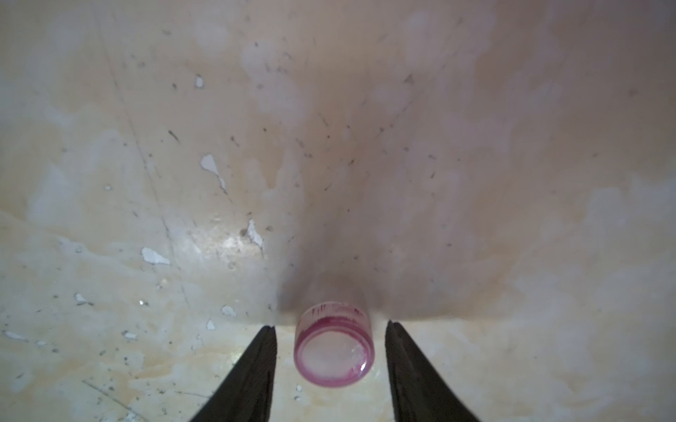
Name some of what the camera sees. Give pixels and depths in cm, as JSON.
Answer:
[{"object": "lid", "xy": [333, 352], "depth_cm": 9.1}]

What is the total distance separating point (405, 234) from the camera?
0.294ft

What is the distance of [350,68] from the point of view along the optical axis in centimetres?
7.2

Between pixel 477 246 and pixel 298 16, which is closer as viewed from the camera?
pixel 298 16

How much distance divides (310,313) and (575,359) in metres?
0.13

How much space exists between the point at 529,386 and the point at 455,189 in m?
0.11

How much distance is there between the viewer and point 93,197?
82mm

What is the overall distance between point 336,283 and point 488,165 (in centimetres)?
6.9

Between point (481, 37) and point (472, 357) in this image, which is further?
point (472, 357)

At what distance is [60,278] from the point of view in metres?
0.09

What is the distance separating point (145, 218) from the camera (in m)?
0.09

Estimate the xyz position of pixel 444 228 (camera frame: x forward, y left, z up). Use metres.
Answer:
(0.089, -0.043, -0.009)

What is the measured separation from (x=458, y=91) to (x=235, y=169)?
0.249ft

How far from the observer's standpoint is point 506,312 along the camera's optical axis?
0.10 m

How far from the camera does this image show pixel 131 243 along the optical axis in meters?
0.09

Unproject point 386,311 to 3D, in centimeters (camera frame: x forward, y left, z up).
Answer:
(10.1, -2.4, -4.3)

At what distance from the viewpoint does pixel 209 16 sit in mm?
67

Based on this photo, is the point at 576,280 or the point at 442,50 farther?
the point at 576,280
